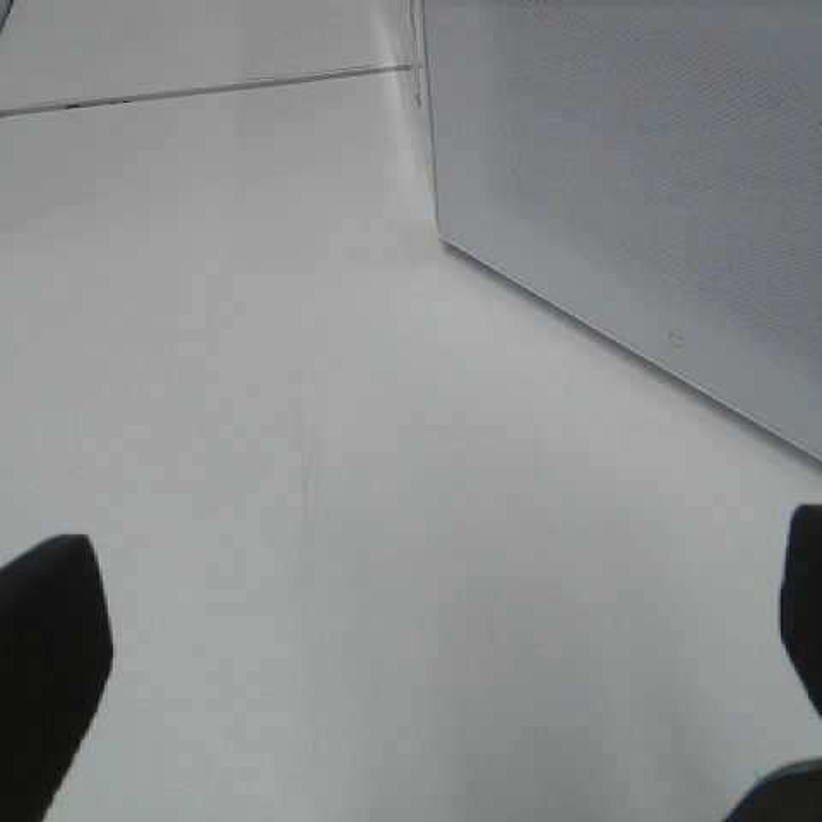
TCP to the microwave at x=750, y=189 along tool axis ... 24.0 centimeters.
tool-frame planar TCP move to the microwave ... Right 12.4 centimeters and up 2.1 centimeters.
